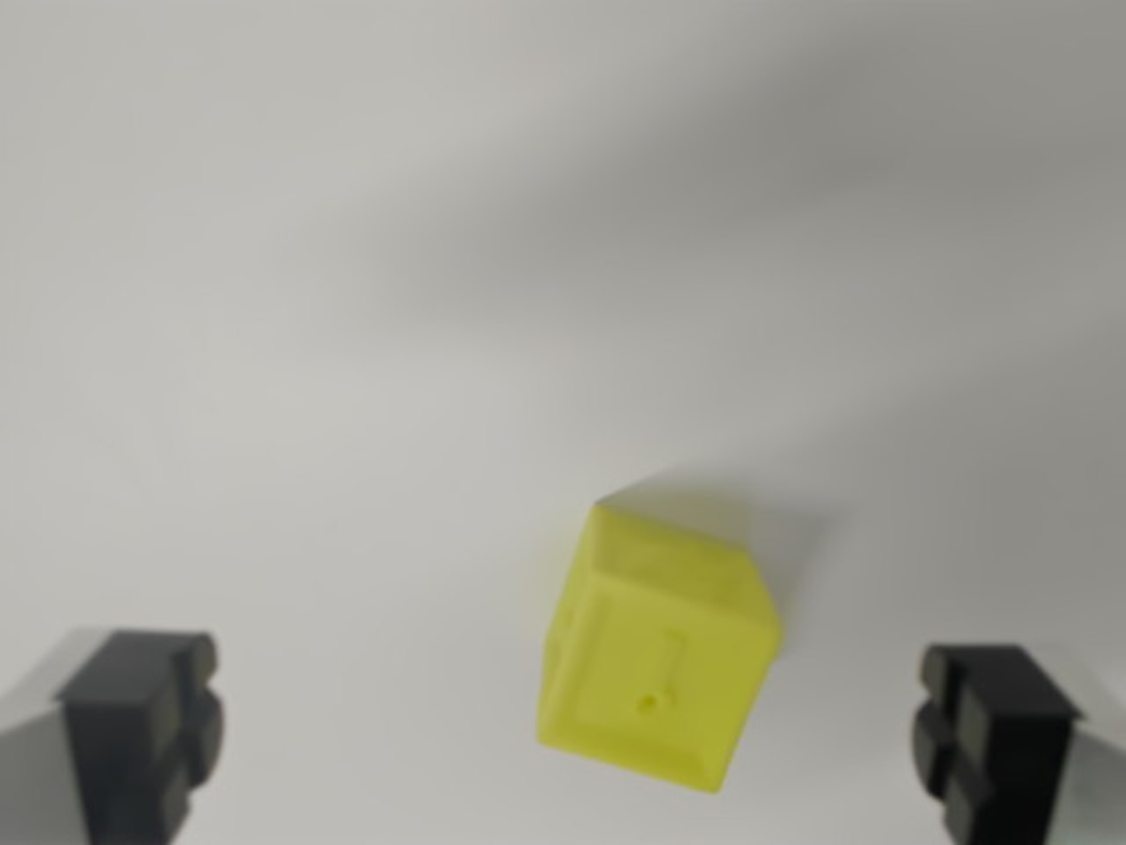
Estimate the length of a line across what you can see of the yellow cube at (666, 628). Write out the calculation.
Actual span: about 7.5 cm
Opposite edges: (626, 766), (695, 533)
Span in the image = sqrt((695 - 626)^2 + (766 - 533)^2) = 243 px
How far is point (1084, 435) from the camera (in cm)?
28.3
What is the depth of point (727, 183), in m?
0.262
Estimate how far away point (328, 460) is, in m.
0.285
